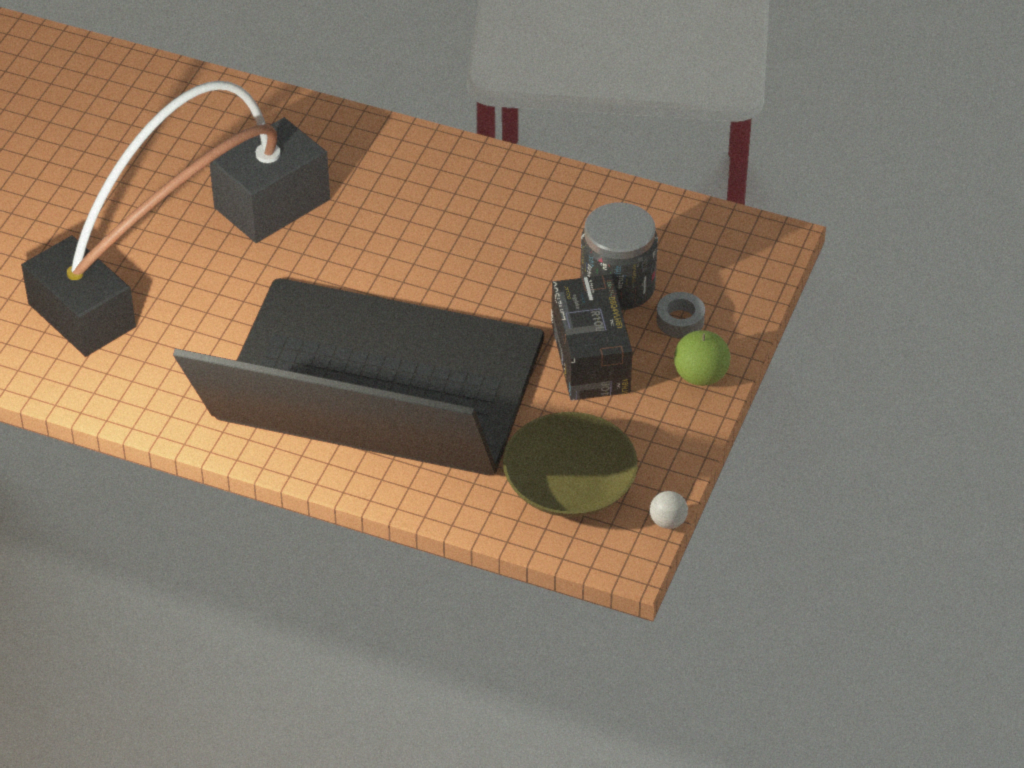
(1) I'd like the distance from the camera to the bowl at (570, 463). Answer in metres.
Solution: 3.10 m
(2) Distance, the bowl at (570, 463) to the jar at (621, 251), in metres?
Solution: 0.25 m
(3) What's the camera depth reading for the jar at (621, 251), in metres?
Solution: 3.19 m
